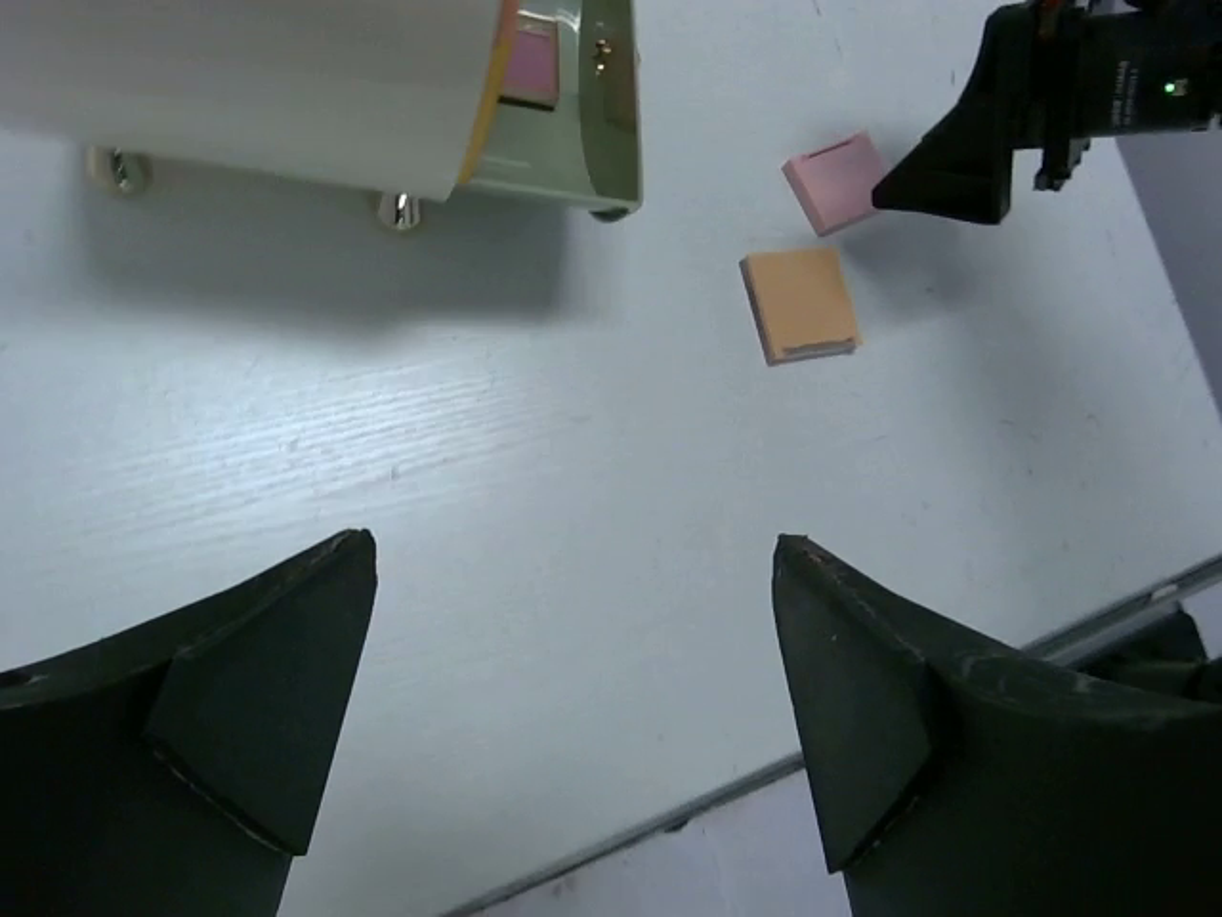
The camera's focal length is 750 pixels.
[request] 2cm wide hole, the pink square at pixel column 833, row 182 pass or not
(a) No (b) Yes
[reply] a
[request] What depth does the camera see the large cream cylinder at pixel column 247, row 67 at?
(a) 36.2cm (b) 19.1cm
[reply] b
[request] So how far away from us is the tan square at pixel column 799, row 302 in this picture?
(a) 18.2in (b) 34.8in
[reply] a
